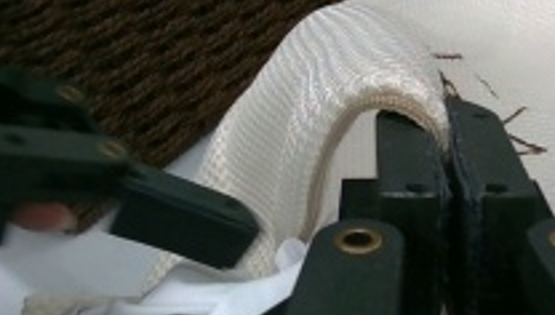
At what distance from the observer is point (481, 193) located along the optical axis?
0.07 m

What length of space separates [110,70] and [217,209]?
138 mm

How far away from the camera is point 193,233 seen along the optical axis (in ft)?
0.53

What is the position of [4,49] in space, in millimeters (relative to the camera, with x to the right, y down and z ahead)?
(-104, -42, 243)

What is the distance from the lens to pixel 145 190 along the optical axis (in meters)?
0.15

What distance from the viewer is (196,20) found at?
0.29 metres

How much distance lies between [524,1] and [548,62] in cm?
5.9

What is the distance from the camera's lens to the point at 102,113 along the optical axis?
0.28m

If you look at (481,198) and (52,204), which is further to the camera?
(52,204)

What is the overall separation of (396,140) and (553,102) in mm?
210

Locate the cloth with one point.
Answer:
(166,305)

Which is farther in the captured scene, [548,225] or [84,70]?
[84,70]

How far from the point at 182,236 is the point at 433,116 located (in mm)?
88

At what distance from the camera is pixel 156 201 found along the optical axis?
15.4 centimetres

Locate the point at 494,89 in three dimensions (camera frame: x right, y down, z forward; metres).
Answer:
(0.112, -0.035, 0.285)

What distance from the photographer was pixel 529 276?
66mm

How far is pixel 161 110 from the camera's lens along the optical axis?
29.7 centimetres

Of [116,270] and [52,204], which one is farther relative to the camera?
[116,270]
